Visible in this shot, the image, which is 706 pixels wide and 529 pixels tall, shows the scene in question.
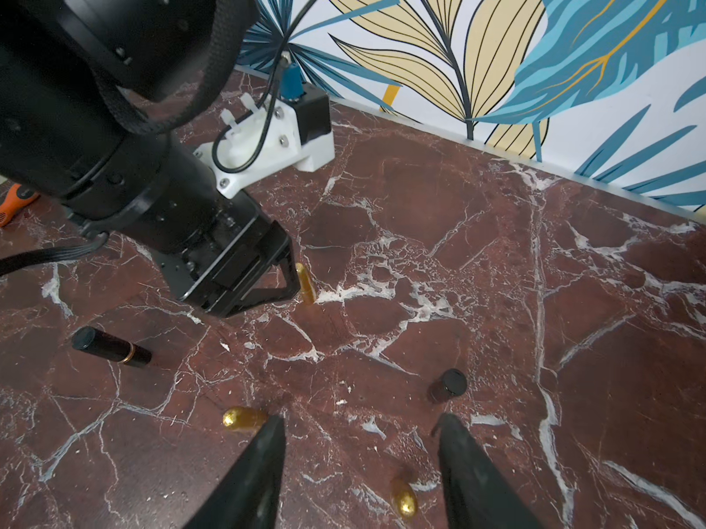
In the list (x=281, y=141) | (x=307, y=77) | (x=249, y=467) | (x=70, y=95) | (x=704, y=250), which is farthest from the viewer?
(x=307, y=77)

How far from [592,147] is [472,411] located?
38.7cm

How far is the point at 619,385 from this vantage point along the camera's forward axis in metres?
0.30

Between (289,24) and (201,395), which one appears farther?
(289,24)

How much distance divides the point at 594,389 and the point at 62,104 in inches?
17.41

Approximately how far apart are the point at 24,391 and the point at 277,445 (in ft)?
1.37

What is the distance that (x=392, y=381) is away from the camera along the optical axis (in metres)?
0.32

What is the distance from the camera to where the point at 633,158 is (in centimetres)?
40.3

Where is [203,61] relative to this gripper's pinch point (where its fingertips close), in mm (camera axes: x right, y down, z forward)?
(-64, -127, 26)

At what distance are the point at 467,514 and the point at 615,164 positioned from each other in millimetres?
532

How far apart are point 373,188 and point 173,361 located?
0.32m

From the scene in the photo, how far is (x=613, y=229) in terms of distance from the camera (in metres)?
0.38

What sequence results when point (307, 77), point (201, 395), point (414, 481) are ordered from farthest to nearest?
point (307, 77)
point (201, 395)
point (414, 481)

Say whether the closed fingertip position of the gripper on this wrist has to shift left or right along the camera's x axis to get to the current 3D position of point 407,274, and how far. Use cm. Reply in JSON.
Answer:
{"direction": "right", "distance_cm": 6.6}

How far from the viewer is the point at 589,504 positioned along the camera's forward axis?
0.862 feet

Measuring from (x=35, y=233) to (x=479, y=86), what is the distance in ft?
2.17

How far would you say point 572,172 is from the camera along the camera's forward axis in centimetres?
45.5

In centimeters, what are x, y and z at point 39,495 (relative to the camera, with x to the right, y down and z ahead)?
(-29.3, 20.2, 28.7)

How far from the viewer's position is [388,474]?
280 millimetres

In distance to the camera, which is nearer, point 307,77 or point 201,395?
point 201,395

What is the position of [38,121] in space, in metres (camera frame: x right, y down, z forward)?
(-0.115, -0.049, 0.110)

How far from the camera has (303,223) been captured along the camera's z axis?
412 mm

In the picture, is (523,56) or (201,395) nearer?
(201,395)

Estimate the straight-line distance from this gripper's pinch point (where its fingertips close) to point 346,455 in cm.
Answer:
22.8

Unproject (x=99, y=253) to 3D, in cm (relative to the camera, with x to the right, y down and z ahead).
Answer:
(-34.0, -1.4, 40.6)

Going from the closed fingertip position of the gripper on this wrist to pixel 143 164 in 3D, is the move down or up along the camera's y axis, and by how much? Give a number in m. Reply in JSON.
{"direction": "up", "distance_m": 0.093}

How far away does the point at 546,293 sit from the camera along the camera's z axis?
13.84 inches
